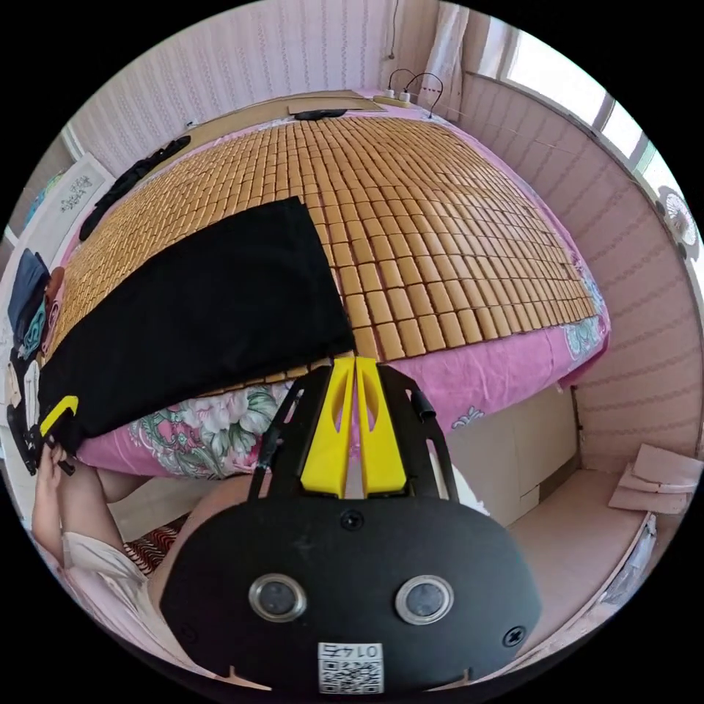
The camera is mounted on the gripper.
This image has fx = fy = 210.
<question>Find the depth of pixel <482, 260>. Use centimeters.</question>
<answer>The depth is 24.2 centimeters.</answer>
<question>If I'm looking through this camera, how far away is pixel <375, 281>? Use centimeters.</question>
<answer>About 23.0 centimeters.</answer>
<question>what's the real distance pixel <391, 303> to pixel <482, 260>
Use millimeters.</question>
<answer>Straight line: 165 millimeters.</answer>
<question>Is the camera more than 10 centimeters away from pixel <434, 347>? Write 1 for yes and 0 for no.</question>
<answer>1</answer>
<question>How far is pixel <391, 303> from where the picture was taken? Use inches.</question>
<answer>Maybe 8.8 inches.</answer>
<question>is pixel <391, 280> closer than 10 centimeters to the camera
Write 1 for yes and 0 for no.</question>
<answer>0</answer>
